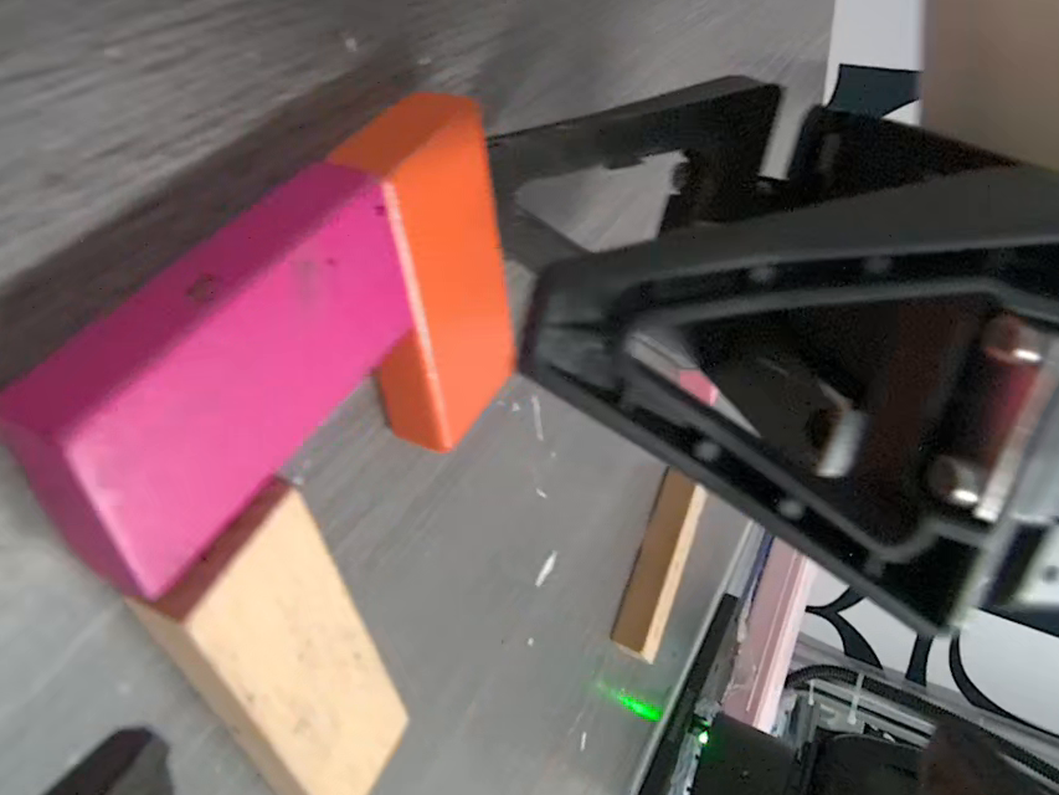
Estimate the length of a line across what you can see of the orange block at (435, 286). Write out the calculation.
True size: about 6.2 cm
Edges: (398, 102), (465, 435)
Size in the image = sqrt((465 - 398)^2 + (435 - 102)^2) = 340 px
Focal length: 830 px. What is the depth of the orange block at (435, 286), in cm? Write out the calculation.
Depth = focal length * true size / size in the image = 830 * 6.2 / 340 = 15.1 cm
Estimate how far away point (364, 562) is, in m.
0.17
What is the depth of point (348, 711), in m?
0.15
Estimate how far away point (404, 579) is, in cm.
18.7
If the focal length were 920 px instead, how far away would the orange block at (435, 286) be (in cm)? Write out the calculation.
Depth = focal length * true size / size in the image = 920 * 6.2 / 340 = 16.8 cm
